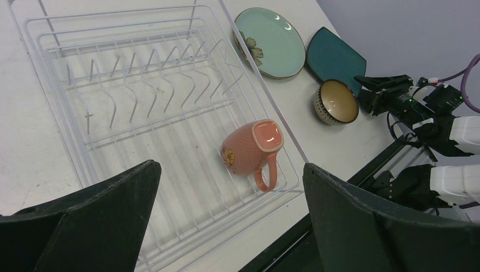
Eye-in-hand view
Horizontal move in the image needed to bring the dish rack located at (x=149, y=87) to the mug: right.
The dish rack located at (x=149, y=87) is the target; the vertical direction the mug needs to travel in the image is up.
